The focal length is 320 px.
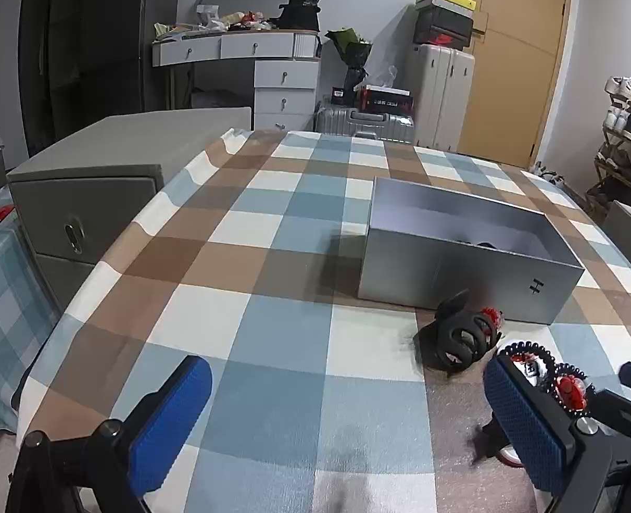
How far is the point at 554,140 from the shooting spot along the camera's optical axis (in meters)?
1.869

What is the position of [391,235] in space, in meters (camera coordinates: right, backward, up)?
(0.050, -0.209, 0.014)

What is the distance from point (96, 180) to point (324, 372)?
39.7 centimetres

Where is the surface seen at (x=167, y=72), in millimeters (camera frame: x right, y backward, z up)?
(-946, -1601, 1141)

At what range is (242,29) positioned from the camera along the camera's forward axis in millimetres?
1403

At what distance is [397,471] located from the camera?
0.449 feet

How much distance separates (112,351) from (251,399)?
0.109 meters

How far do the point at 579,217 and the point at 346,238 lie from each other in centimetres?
46.0

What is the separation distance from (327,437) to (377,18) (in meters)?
2.215

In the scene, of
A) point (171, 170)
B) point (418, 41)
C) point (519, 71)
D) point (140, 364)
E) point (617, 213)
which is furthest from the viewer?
point (519, 71)

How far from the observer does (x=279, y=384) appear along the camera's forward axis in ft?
0.596

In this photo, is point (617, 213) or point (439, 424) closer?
point (439, 424)

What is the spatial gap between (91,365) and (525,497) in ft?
0.940

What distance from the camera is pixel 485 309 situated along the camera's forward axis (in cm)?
21.7

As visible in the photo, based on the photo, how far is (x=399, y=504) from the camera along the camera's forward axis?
121 mm

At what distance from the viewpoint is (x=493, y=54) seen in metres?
1.651

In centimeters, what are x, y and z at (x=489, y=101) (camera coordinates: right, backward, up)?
(122.2, -187.0, 114.4)

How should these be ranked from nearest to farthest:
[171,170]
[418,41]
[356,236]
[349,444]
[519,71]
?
[349,444] < [356,236] < [171,170] < [418,41] < [519,71]

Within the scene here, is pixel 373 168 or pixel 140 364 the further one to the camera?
pixel 373 168

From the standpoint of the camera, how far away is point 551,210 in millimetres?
432

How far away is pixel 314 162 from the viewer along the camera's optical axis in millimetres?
486

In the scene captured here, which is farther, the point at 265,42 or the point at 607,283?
the point at 265,42

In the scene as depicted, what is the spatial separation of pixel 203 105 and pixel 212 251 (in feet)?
5.907
